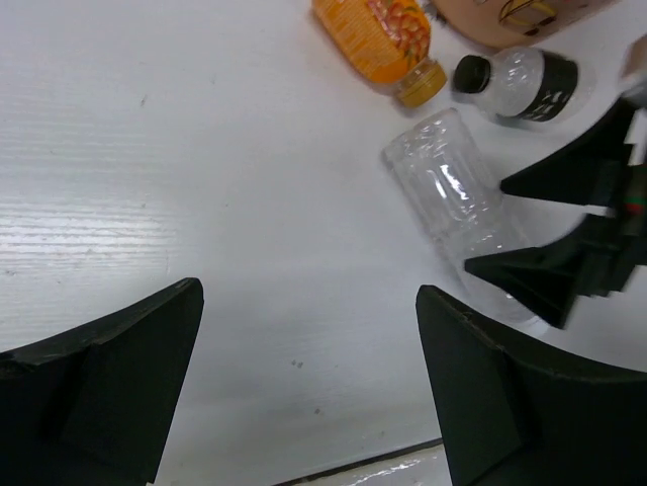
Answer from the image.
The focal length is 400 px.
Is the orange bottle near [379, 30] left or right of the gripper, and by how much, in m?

Right: 0.044 m

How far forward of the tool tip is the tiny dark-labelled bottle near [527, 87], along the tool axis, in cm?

Roughly 25.0 cm

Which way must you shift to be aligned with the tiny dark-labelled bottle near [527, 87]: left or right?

Right

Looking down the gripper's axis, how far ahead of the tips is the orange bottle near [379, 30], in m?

Roughly 0.218 m

